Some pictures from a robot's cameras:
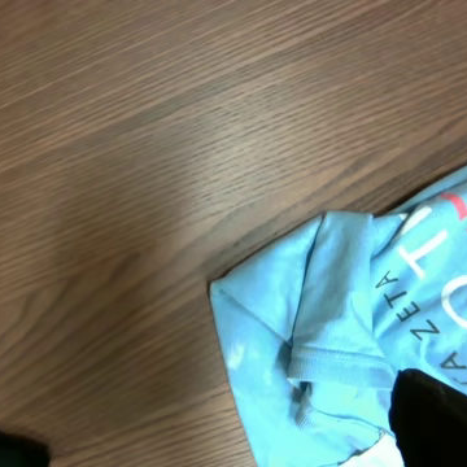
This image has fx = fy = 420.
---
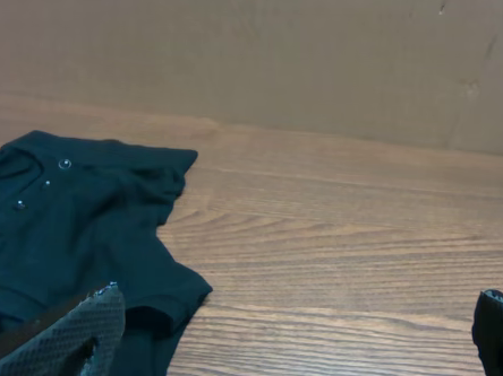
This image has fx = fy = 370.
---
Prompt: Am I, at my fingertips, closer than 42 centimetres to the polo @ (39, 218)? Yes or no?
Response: yes

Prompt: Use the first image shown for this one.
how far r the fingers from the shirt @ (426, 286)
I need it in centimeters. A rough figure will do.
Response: Roughly 26 centimetres.

